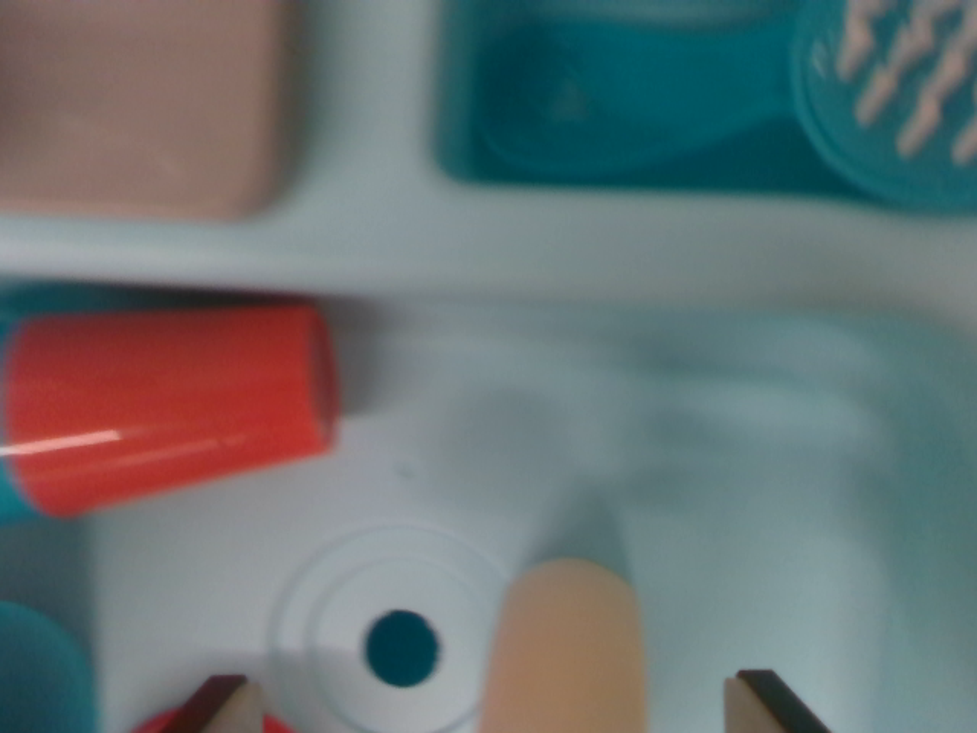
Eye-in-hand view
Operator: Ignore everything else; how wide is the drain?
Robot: 17 mm.
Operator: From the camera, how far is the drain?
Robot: 213 mm.
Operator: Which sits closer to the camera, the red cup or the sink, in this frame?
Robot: The red cup.
